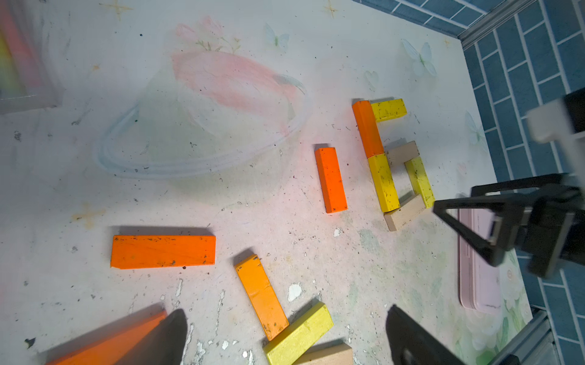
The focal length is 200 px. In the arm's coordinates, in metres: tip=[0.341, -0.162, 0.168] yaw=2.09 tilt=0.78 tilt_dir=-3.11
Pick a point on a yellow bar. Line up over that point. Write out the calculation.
Yellow bar: pixel (415, 168)
Where the gripper would land: (228, 268)
Error right in the image ≈ 0.322 m
Error up in the image ≈ 0.149 m
Image right, in the arm's axes = (cos(yaw), sin(yaw)) = (cos(2.09), sin(2.09)) = (-0.496, 0.868)
Image up, in the arm's axes = (-sin(yaw), cos(yaw)) = (-0.868, -0.496)
Move = error right × image right + error up × image up = 0.322 × (-0.496, 0.868) + 0.149 × (-0.868, -0.496) = (-0.289, 0.206) m
New position = tip + move = (0.341, -0.162) + (-0.289, 0.206) = (0.052, 0.044) m
Length of the move = √((-0.289)² + 0.206²) = 0.355 m
Lined up to begin with (within 0.02 m)? 0.355 ≥ 0.02, so no
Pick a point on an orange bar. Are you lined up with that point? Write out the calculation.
Orange bar: pixel (137, 251)
Where the gripper would land: (228, 268)
Error right in the image ≈ -0.086 m
Error up in the image ≈ 0.020 m
Image right, in the arm's axes = (cos(yaw), sin(yaw)) = (cos(2.09), sin(2.09)) = (-0.496, 0.868)
Image up, in the arm's axes = (-sin(yaw), cos(yaw)) = (-0.868, -0.496)
Move = error right × image right + error up × image up = -0.086 × (-0.496, 0.868) + 0.020 × (-0.868, -0.496) = (0.025, -0.085) m
New position = tip + move = (0.341, -0.162) + (0.025, -0.085) = (0.366, -0.247) m
Length of the move = √(0.025² + (-0.085)²) = 0.089 m
Lined up (within 0.02 m)? 0.089 ≥ 0.02, so no
